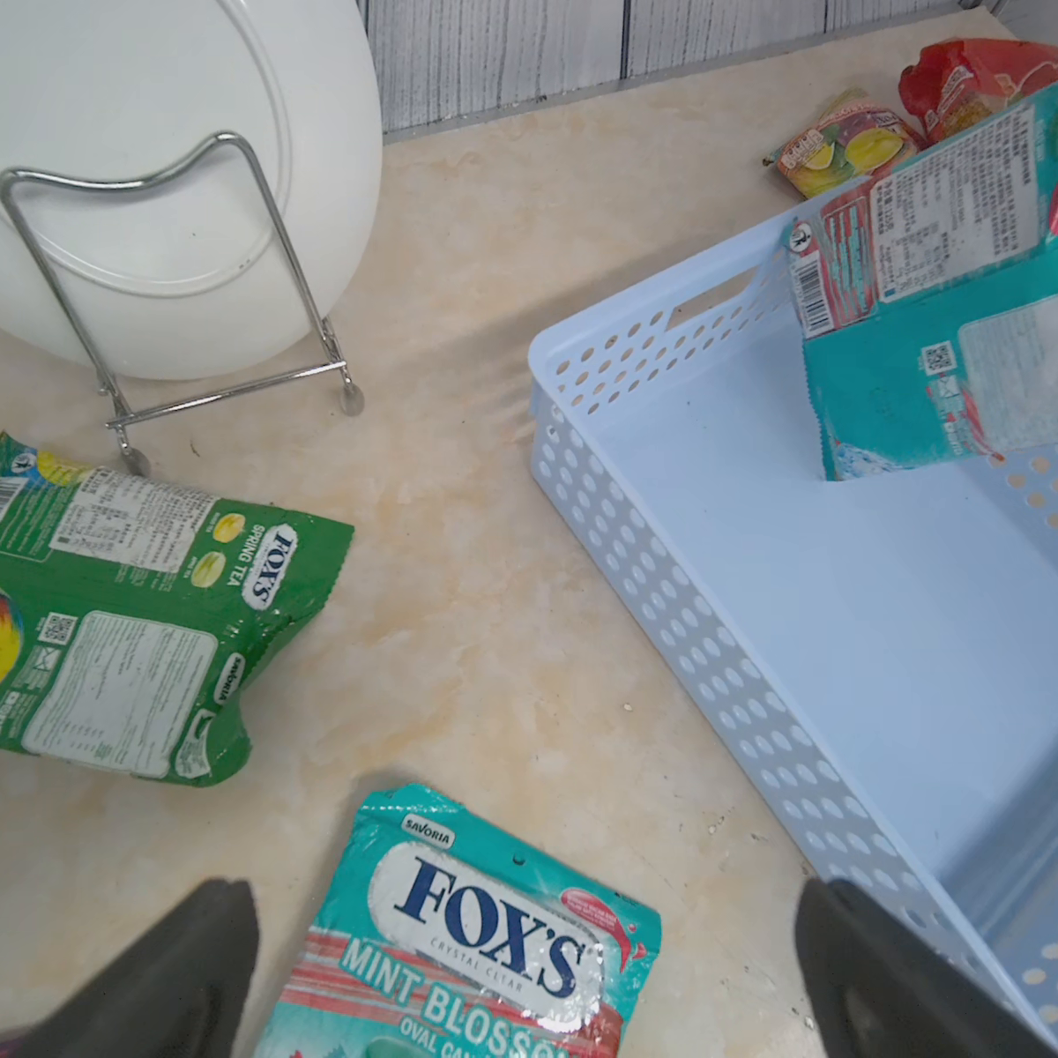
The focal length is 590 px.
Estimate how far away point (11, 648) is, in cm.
24.6
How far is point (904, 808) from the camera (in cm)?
27.9
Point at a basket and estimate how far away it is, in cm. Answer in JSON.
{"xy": [1002, 666], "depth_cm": 31.3}
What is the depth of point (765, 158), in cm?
45.4
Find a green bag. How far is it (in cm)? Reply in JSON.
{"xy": [92, 597], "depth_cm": 25.9}
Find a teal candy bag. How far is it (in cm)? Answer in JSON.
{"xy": [473, 953], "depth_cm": 23.1}
